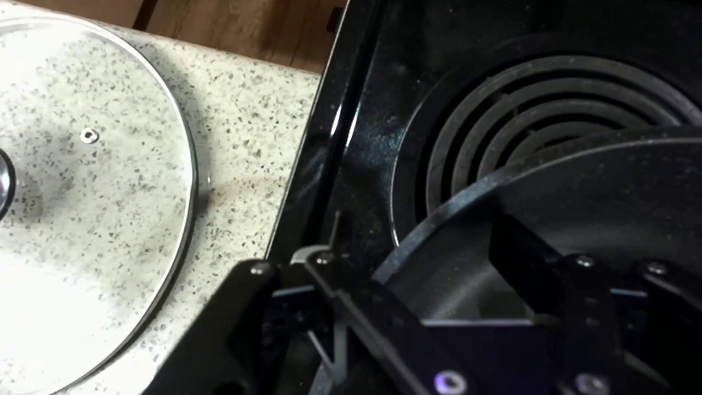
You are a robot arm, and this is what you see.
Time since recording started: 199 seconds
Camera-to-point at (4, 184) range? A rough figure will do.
The camera is 241 mm from the point at (4, 184).
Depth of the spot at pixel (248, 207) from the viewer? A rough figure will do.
Its depth is about 263 mm.
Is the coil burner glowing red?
No, the coil burner looks dark grey and isn't glowing.
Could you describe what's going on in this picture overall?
This is a close view of a kitchen from above, with a black stove beside a pale speckled countertop. A dark pan sits on the stove near a coil burner, and a clear round lid rests on the counter. Black gripper parts reach into the view from the bottom.
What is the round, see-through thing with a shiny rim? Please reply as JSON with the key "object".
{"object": "glass lid"}
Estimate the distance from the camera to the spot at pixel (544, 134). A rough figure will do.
The camera is 204 mm from the spot at pixel (544, 134).
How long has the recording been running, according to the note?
The recording has been running for 199 seconds.
